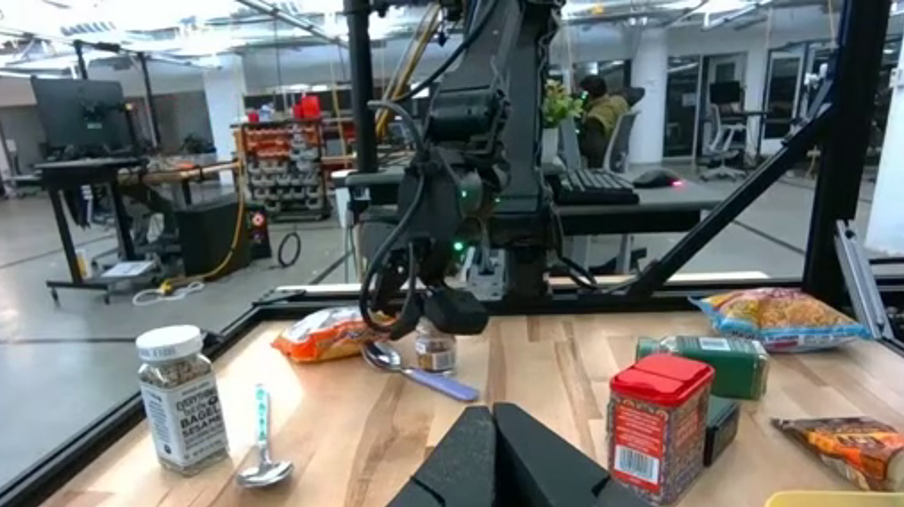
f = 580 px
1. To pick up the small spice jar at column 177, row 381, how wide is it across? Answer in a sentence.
It's about 54 mm across.
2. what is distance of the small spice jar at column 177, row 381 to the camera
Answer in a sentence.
The small spice jar at column 177, row 381 sits about 428 mm away.
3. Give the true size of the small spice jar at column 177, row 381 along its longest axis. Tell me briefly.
Somewhere around 115 mm.
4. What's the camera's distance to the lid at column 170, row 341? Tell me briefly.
Roughly 422 mm.
